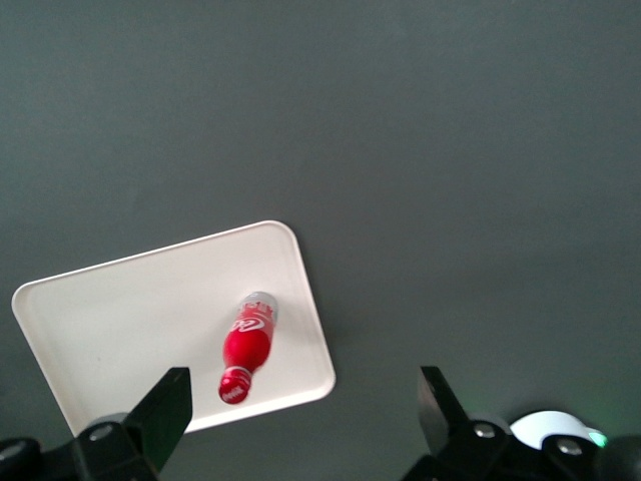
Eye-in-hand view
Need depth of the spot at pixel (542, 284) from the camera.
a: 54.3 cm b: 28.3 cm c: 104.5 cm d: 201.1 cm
a
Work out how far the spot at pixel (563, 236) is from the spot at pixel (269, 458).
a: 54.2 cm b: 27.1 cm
a
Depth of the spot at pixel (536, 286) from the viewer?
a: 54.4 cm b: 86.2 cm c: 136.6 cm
a
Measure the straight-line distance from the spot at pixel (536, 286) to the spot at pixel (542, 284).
0.9 cm
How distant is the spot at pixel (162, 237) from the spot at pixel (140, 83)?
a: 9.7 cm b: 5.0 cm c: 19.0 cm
c
